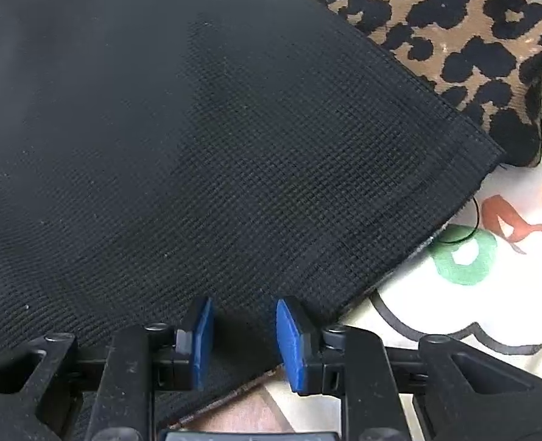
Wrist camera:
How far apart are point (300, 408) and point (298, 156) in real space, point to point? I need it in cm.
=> Close to 10.0 cm.
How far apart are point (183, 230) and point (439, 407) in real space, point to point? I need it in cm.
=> Close to 13.2 cm.
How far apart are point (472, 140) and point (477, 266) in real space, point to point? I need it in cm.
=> Close to 5.0 cm.
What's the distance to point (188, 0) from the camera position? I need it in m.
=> Roughly 0.224 m.
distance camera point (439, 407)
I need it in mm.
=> Maybe 70 mm.
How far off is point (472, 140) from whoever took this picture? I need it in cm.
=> Estimated at 16.2 cm.
